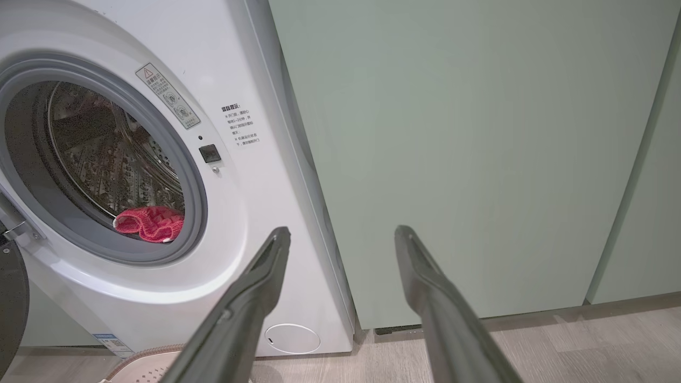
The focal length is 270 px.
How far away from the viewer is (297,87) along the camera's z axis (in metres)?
0.314

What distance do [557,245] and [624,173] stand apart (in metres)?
0.132

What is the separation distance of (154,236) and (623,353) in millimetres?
932

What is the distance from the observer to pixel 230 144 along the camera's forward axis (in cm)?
33.4

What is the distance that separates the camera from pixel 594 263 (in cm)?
41.4

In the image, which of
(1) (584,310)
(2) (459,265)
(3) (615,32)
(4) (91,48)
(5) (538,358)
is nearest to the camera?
(3) (615,32)

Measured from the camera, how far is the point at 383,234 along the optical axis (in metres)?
0.403

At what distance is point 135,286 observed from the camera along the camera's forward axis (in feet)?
1.656

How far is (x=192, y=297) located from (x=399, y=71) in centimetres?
51.5

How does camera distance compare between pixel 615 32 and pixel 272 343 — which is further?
pixel 272 343

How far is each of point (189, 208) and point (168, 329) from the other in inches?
13.04

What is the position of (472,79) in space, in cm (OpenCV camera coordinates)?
(14.8, -12.5, 30.2)

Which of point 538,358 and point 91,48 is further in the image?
point 538,358

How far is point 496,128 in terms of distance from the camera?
1.065 ft

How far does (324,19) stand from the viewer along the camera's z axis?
0.283m

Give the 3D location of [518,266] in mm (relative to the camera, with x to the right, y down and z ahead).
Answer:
(296, 124, 422)

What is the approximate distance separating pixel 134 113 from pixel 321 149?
9.58 inches

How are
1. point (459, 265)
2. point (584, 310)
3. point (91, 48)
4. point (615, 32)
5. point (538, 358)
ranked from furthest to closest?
point (584, 310), point (538, 358), point (459, 265), point (91, 48), point (615, 32)

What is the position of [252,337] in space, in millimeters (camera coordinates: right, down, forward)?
(-23, 39, 67)

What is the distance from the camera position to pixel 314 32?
289 millimetres

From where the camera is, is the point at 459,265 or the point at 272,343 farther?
the point at 272,343

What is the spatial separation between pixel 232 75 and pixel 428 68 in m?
0.215

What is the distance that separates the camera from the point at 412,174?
1.167ft
